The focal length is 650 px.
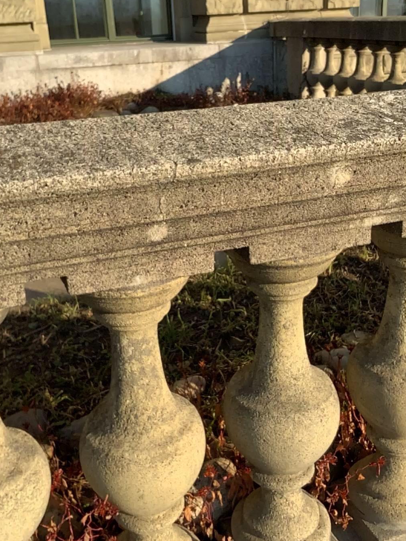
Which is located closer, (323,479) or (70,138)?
(70,138)

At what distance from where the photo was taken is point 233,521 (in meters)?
1.23

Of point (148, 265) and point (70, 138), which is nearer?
point (70, 138)

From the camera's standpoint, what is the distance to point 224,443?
1313mm

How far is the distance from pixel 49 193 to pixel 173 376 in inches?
42.8

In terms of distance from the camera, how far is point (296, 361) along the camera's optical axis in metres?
1.11

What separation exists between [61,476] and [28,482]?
0.64 feet

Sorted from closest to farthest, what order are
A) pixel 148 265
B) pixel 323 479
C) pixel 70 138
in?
1. pixel 70 138
2. pixel 148 265
3. pixel 323 479

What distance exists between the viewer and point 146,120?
83 centimetres

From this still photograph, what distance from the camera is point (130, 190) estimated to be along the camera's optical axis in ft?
2.38

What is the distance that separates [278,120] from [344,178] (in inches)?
4.5

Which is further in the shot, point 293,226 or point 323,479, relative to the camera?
point 323,479

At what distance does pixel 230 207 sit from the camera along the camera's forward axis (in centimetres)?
81

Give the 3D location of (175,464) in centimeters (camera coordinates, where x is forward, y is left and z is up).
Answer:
(100, 4, -30)

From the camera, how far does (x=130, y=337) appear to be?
958 millimetres

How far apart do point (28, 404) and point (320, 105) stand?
3.57 feet

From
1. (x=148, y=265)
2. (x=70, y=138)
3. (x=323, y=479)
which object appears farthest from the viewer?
(x=323, y=479)

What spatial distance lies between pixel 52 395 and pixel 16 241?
98cm

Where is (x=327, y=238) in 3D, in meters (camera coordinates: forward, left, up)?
(0.94, -0.18, 0.05)

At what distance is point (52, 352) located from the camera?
1.86 metres

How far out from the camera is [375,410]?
1173 millimetres

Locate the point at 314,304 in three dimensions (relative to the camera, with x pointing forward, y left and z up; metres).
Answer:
(2.04, -0.35, -0.11)

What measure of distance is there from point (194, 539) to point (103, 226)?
2.30 ft
